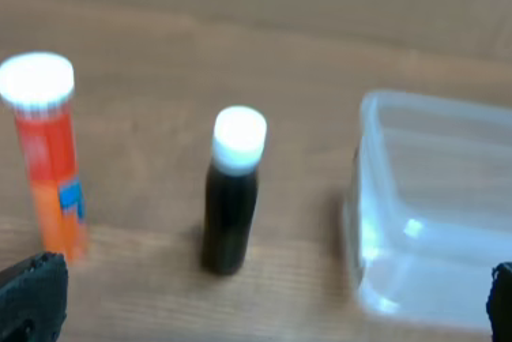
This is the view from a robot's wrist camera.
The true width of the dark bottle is 2.9cm.
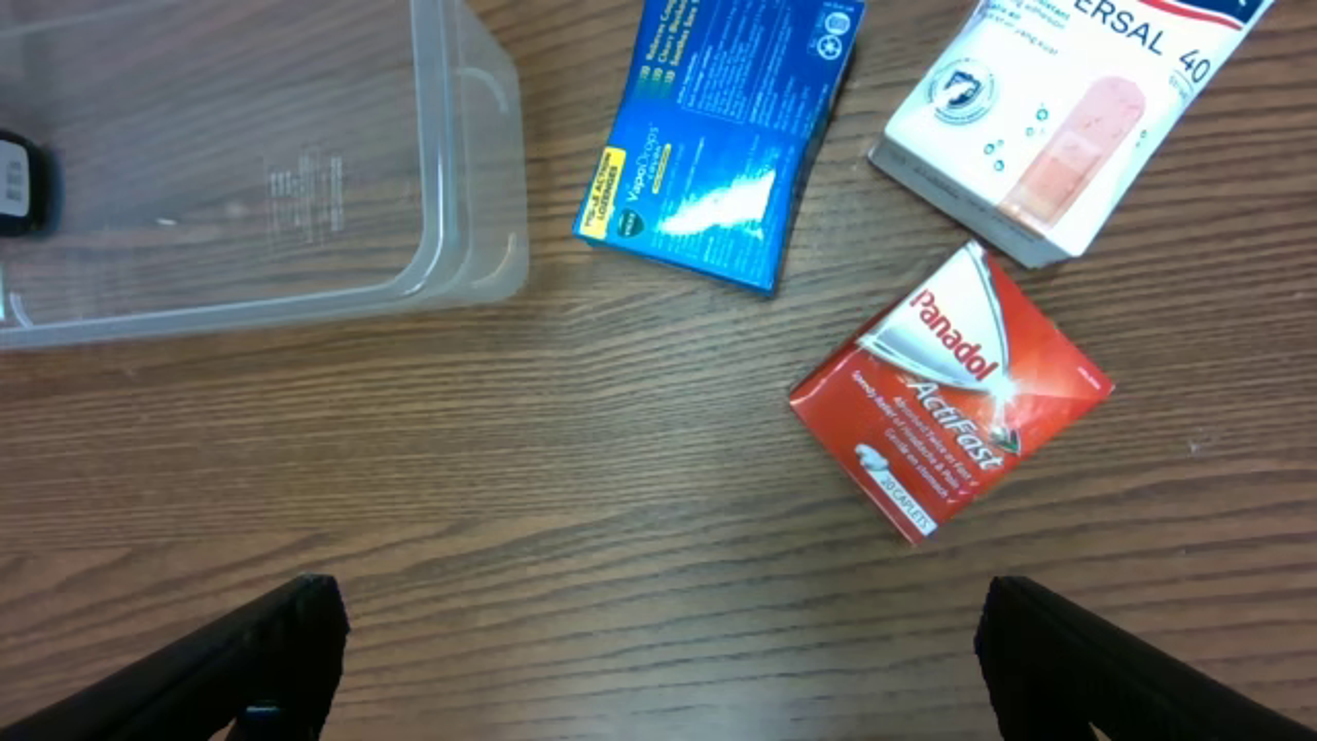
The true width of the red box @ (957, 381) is 8.6cm.
